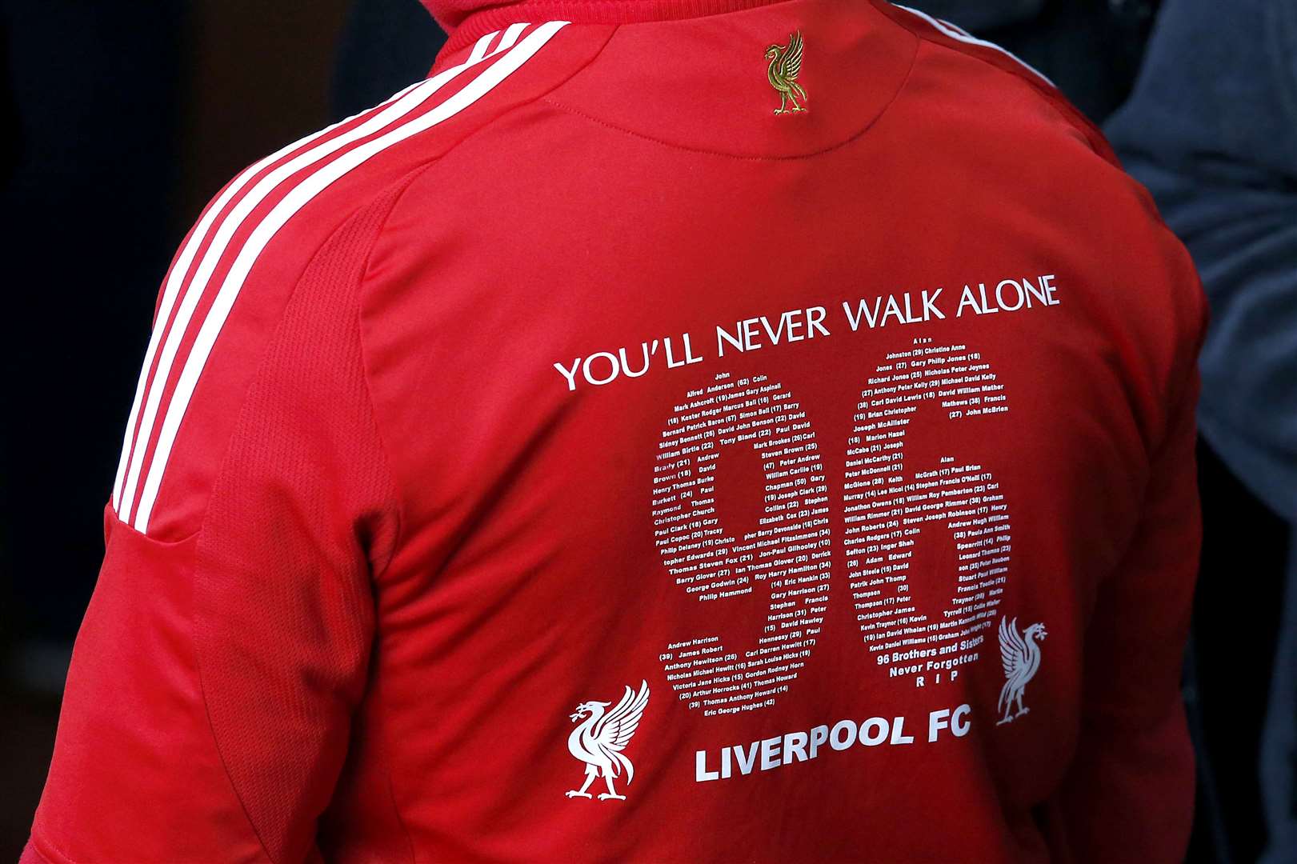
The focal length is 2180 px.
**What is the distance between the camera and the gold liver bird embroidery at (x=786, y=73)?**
Roughly 1082 mm from the viewpoint.

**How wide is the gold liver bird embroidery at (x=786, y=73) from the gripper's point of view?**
About 17 mm, judging by the image.

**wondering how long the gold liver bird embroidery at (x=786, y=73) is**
Estimated 38 mm.

